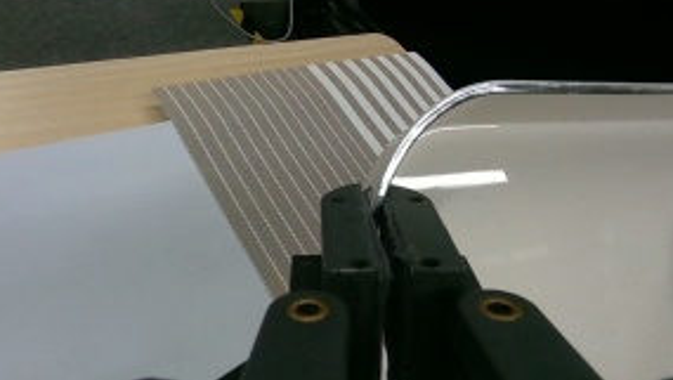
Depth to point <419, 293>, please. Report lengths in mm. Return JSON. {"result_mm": 78}
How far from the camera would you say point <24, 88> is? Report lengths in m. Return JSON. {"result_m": 0.37}
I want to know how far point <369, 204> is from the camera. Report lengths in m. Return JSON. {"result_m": 0.11}
